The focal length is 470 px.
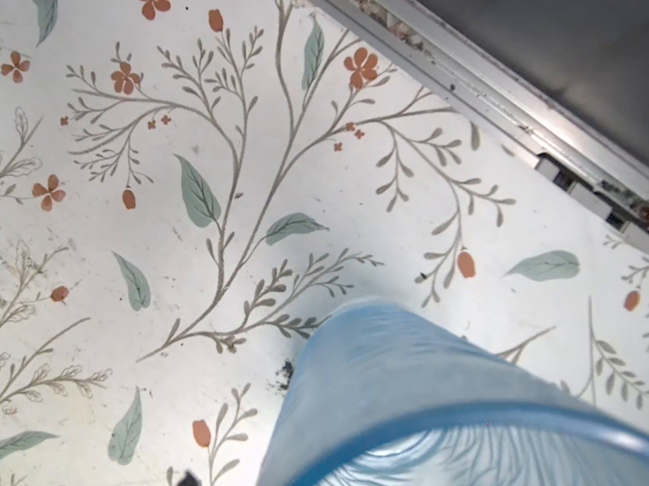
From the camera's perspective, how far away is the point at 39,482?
7.46 inches

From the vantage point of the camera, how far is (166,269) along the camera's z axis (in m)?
0.199

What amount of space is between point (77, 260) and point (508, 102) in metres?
0.221

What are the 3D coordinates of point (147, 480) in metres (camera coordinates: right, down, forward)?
(-0.078, 0.098, 0.197)

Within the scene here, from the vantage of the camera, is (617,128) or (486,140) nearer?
(486,140)

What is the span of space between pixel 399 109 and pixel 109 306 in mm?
151

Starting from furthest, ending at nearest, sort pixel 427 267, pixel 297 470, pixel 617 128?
1. pixel 617 128
2. pixel 427 267
3. pixel 297 470

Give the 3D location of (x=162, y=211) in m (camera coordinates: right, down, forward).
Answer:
(-0.072, -0.013, 0.199)

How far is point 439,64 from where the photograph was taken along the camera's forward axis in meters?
0.252

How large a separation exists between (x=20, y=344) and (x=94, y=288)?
4.0 centimetres

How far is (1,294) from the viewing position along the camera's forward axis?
187 mm

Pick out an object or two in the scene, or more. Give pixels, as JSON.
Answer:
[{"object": "blue-grey cup", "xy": [497, 481]}]

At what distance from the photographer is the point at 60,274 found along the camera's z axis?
0.628ft

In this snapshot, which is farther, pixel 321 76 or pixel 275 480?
pixel 321 76

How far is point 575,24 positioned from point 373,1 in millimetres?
89

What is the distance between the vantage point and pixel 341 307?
21.1 centimetres

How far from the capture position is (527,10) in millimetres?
224

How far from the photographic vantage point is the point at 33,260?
0.189 meters
